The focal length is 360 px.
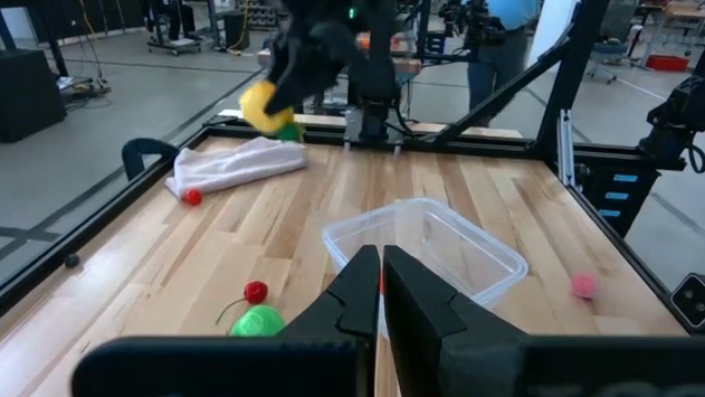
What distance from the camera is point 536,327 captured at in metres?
0.390

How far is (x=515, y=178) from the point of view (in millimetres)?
688

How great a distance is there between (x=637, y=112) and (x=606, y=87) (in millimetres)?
978

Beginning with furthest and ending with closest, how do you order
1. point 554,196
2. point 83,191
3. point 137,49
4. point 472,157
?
point 137,49
point 83,191
point 472,157
point 554,196

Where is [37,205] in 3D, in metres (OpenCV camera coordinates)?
(-1.824, 0.039, 2.076)

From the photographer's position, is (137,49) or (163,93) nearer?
(163,93)

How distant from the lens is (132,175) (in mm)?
680

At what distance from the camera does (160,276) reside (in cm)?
43.3

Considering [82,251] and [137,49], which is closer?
[82,251]

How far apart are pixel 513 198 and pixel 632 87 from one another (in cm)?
517.7

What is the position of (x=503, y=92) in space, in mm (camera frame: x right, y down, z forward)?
(297, -209, 709)

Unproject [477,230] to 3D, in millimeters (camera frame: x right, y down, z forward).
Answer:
(145, 38, 419)

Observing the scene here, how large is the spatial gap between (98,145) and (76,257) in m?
2.877

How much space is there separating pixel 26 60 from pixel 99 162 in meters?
1.215

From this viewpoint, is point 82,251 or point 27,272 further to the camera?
point 82,251

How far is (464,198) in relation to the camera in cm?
62.0

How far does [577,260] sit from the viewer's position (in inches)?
19.23

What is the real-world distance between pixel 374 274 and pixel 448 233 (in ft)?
1.283

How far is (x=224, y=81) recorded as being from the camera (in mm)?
4436

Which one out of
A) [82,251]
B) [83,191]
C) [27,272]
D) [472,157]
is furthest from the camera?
[83,191]

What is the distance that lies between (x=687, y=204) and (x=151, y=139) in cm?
328.0

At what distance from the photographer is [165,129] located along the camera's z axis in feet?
10.161

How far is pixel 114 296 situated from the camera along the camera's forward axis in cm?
40.2
